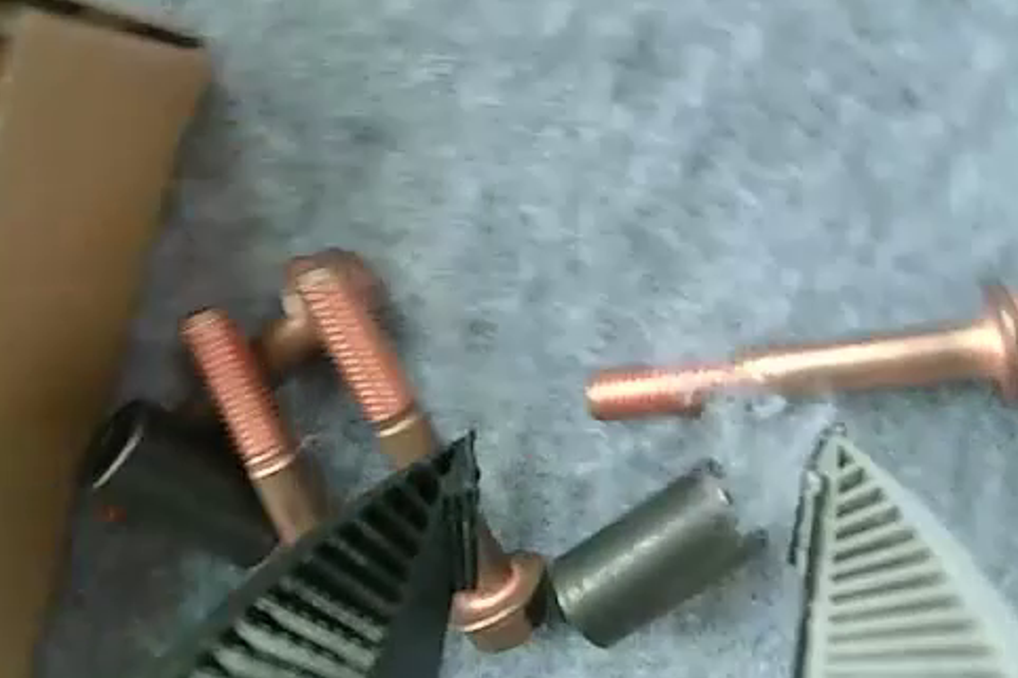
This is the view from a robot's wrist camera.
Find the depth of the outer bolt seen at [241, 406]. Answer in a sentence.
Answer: The outer bolt seen at [241, 406] is at a depth of 16.5 centimeters.
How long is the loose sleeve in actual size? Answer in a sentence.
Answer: The longest visible dimension of the loose sleeve is 3.5 centimeters.
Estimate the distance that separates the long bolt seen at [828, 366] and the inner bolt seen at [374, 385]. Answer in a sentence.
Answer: From the long bolt seen at [828, 366] to the inner bolt seen at [374, 385] it is 7.5 centimeters.
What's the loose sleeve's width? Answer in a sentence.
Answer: The loose sleeve is approximately 1.7 centimeters in width.
